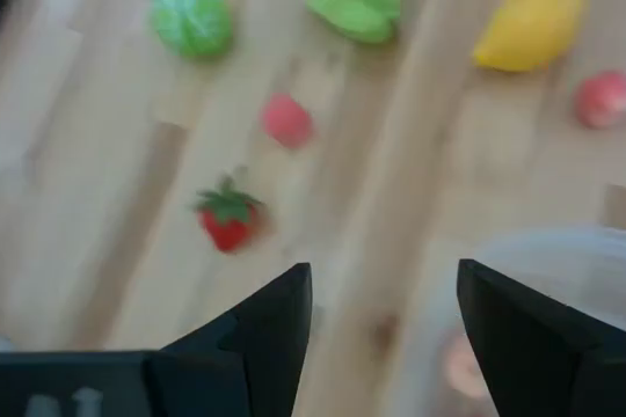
(1) Seen from the wrist camera, should the robot steer its gripper left or right to approach the green cap seen at [227, 218]?
Solution: Left.
(2) If horizontal pixel positions are counted from the image's left edge, is the green cap seen at [227, 218]'s value smaller or larger than the gripper's?
Solution: Smaller.
